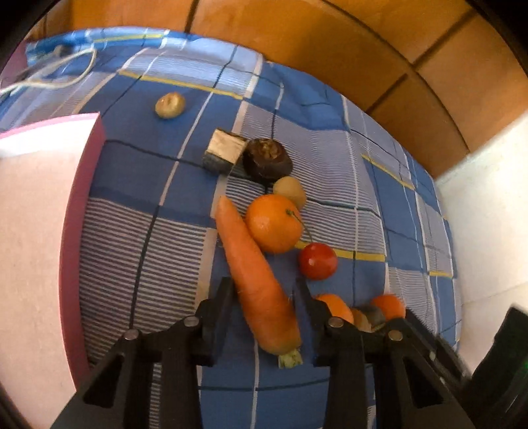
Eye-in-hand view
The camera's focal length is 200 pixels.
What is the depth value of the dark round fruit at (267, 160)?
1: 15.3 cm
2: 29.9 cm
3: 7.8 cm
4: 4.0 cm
1: 15.3 cm
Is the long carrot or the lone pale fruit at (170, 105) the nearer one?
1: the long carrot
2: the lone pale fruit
1: the long carrot
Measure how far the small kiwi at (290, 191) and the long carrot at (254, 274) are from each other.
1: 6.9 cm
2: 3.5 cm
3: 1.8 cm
1: 6.9 cm
